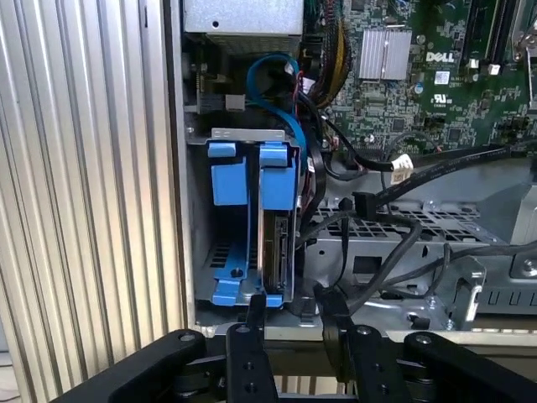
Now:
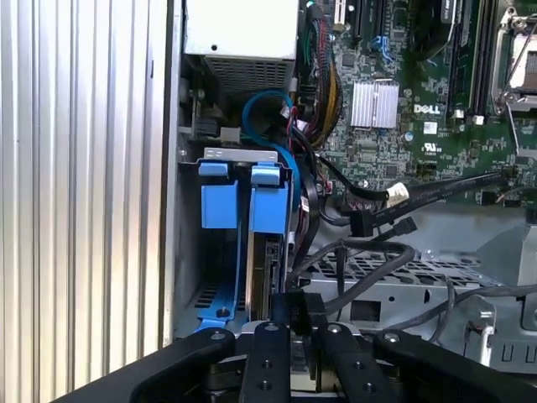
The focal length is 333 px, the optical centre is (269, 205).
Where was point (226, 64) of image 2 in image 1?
[228, 38]
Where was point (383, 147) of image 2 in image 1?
[391, 100]
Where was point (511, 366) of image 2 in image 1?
[496, 308]
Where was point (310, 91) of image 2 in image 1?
[316, 42]
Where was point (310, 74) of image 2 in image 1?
[316, 21]
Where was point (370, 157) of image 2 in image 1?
[377, 111]
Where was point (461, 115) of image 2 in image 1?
[475, 65]
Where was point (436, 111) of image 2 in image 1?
[450, 59]
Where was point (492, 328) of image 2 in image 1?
[480, 286]
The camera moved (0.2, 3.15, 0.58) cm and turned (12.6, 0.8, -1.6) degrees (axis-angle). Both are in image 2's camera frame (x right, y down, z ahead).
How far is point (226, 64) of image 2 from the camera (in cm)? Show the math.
Match in image 1: (228, 38)
Lens distortion: small
Corrected for the turn = (228, 38) rotated by (-12.6, -0.8, 1.6) degrees = (230, 121)
Shift in y = 121 - 64 = 57 px
Pixels from centre = 121 - 205 = -84 px
Depth = (focal length × move down - pixels from centre × move ahead) / shift = (333 × 3.15 - (-84) × 0.58) / 57 = (1048.95 - (-48.72)) / 57 = 1097.67 / 57 = 19.3 cm
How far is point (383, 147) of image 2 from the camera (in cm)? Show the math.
Match in image 1: (391, 100)
Lens distortion: small
Corrected for the turn = (391, 100) rotated by (-12.6, -0.8, 1.6) degrees = (383, 180)
Shift in y = 180 - 147 = 33 px
Pixels from centre = 180 - 205 = -25 px
Depth = (focal length × move down - pixels from centre × move ahead) / shift = (333 × 3.15 - (-25) × 0.58) / 33 = (1048.95 - (-14.5)) / 33 = 1063.45 / 33 = 32.2 cm
